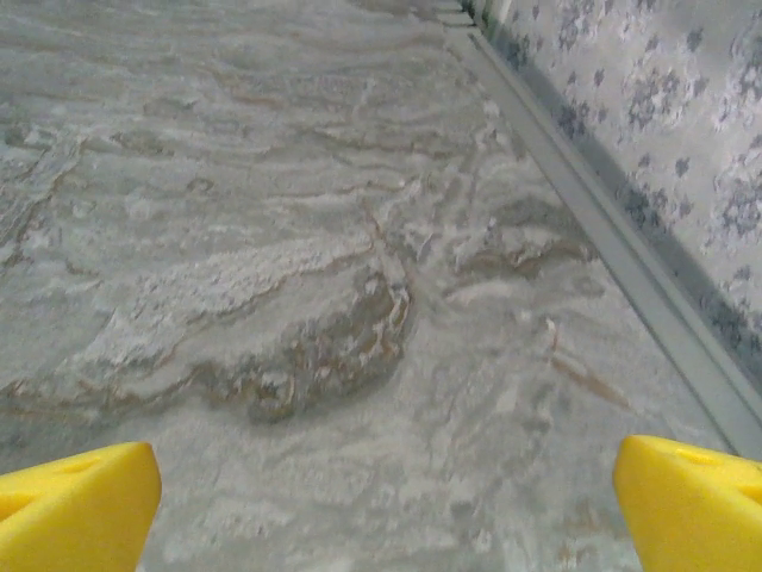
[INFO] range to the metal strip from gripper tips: 10 inches
